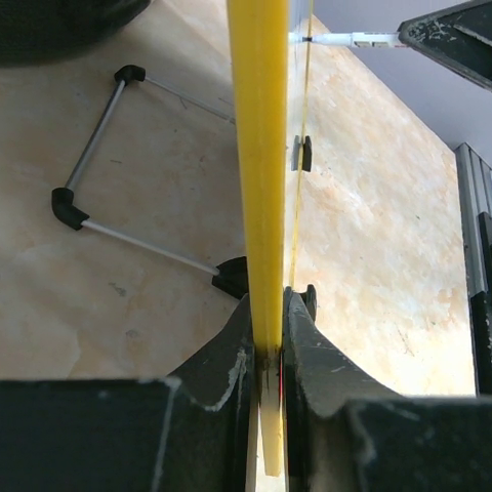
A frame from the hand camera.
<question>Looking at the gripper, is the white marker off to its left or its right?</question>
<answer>right</answer>
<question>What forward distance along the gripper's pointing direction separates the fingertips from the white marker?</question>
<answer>approximately 0.237 m</answer>
